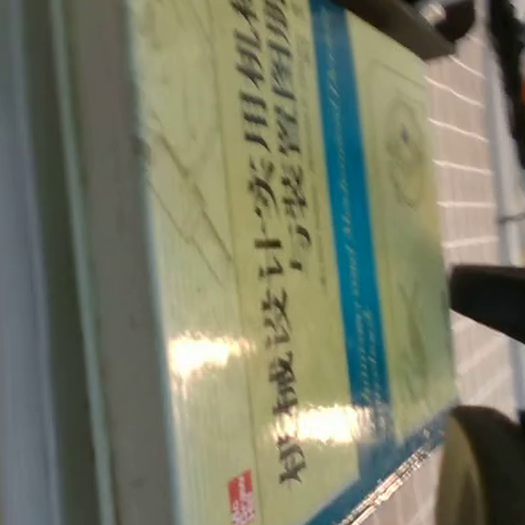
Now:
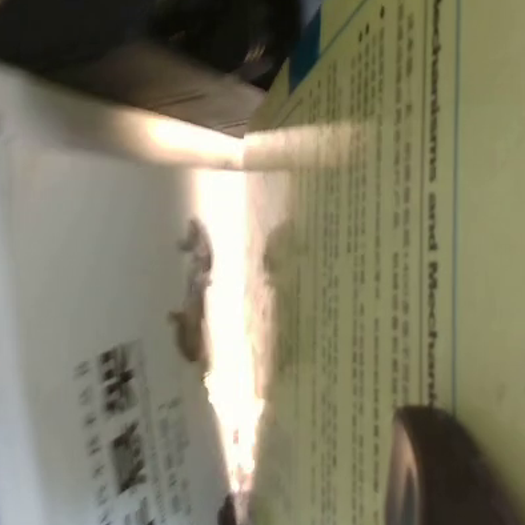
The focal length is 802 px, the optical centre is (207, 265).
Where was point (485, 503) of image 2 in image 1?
on the gripper
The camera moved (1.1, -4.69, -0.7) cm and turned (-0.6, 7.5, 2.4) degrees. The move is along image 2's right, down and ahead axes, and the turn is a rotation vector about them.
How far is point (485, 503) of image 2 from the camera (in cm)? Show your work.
Match in image 1: it moves with the camera, so can't triangulate
Estimated depth: about 8.4 cm
